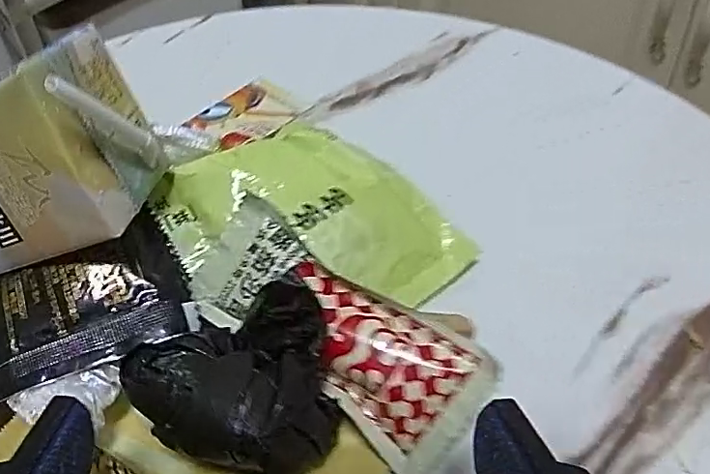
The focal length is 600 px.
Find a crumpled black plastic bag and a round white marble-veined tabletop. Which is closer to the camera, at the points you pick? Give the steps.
Crumpled black plastic bag: pixel (247, 394), depth ≈ 13.3 cm
Round white marble-veined tabletop: pixel (624, 209), depth ≈ 19.6 cm
Comparison: 13.3 < 19.6
Answer: crumpled black plastic bag
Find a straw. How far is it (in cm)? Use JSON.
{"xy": [106, 126], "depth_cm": 14.3}
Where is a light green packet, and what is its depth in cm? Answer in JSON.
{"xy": [354, 218], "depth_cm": 17.8}
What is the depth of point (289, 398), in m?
0.14
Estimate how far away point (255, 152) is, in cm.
18.3
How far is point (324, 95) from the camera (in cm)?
25.1
